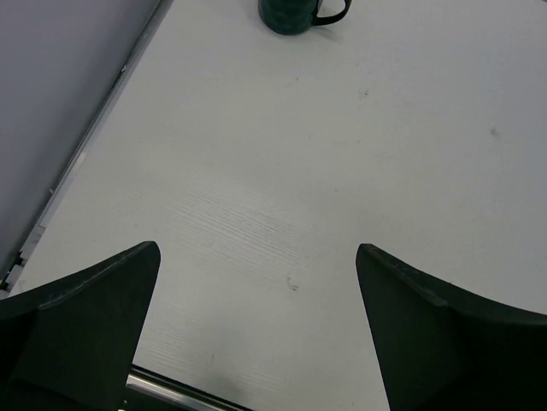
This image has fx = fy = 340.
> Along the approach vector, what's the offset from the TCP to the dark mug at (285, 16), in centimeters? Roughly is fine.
38 centimeters
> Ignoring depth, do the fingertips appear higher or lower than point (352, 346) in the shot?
higher
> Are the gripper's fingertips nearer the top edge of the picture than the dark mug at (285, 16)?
no
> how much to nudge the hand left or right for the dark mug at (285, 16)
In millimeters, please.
24 millimeters to the right
